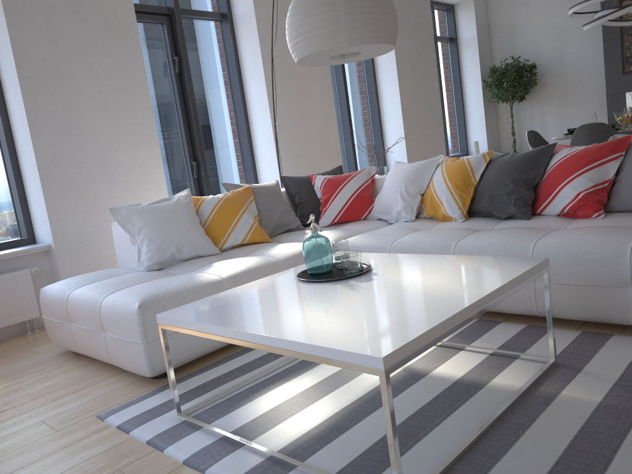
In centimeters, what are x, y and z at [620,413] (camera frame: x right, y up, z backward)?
(98, -57, -176)

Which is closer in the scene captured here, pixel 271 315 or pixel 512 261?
pixel 271 315

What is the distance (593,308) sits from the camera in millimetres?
2416

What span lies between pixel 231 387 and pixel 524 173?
206 centimetres

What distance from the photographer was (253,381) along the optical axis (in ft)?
8.01

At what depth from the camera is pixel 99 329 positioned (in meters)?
2.81

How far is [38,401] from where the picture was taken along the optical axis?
2606mm

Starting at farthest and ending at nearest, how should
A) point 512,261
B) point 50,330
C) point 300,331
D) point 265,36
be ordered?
point 265,36 → point 50,330 → point 512,261 → point 300,331

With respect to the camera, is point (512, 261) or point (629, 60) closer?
point (512, 261)

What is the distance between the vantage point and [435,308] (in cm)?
170

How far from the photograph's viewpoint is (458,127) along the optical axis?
904 cm

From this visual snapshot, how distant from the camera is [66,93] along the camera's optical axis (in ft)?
13.3

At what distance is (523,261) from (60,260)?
3.27m

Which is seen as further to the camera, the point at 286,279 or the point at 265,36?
the point at 265,36

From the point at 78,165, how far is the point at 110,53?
935 millimetres

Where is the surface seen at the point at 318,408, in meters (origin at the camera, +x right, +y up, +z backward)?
(0.01, -0.66, -2.09)

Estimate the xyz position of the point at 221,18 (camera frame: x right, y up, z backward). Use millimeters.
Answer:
(-953, 2210, -5543)

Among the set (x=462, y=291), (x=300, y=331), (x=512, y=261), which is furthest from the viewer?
(x=512, y=261)

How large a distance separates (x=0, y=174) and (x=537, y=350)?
391 centimetres

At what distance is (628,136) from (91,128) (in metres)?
3.61

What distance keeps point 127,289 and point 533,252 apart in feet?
6.58

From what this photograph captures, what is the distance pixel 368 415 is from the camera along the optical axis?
78.2 inches

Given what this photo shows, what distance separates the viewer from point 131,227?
3345mm
